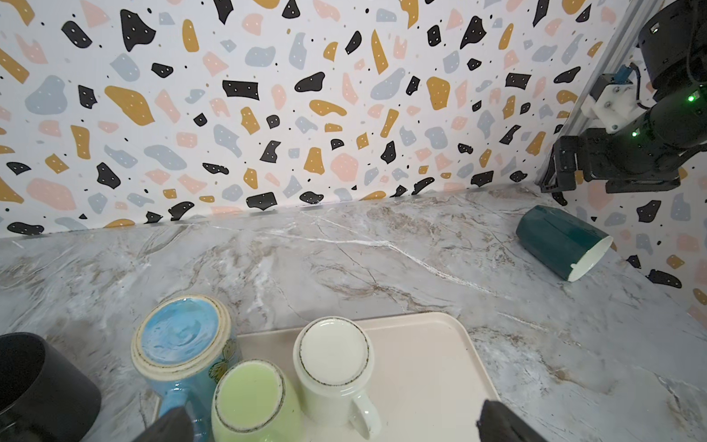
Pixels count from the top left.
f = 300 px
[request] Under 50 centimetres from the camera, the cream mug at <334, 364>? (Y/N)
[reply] Y
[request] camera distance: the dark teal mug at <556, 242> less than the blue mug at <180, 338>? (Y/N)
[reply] N
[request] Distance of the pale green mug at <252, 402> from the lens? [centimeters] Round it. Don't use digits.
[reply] twenty-two centimetres
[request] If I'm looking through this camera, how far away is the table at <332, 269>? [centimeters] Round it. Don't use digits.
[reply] forty-seven centimetres
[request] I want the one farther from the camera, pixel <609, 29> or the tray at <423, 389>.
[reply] pixel <609, 29>
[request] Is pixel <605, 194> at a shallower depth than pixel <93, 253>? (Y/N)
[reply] N
